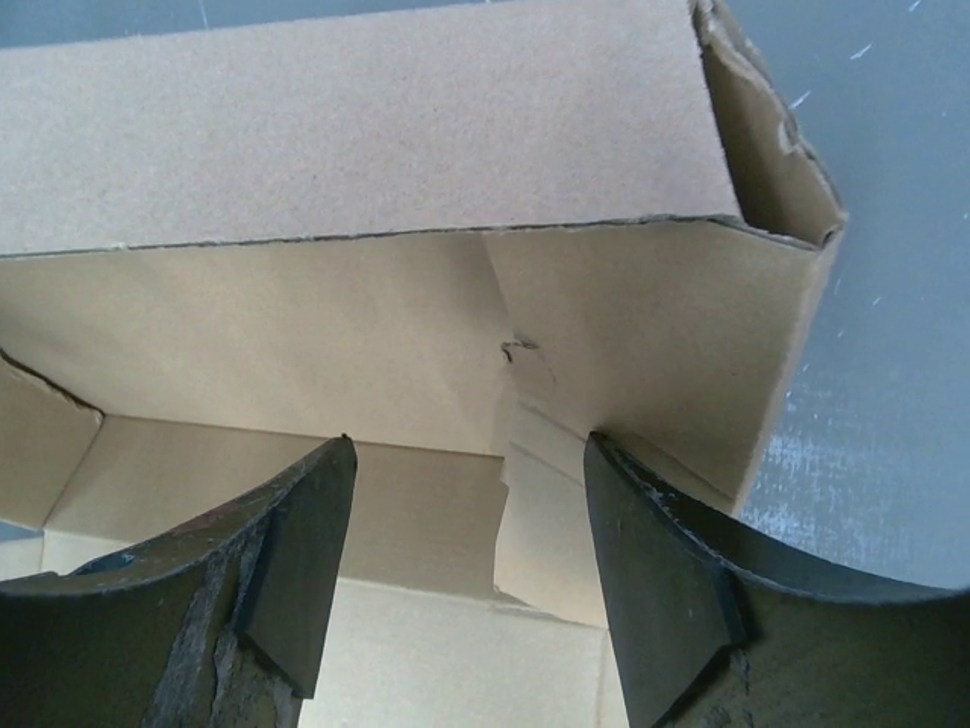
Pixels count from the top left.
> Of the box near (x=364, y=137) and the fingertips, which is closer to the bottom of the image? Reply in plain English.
The fingertips are closer to the bottom edge than the box near (x=364, y=137).
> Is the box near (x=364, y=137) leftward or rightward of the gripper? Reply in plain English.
Relative to the end effector, the box near (x=364, y=137) falls on the left.
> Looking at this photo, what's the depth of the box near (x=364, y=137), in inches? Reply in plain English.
Seen from the camera, the box near (x=364, y=137) lies at a depth of 4.6 inches.
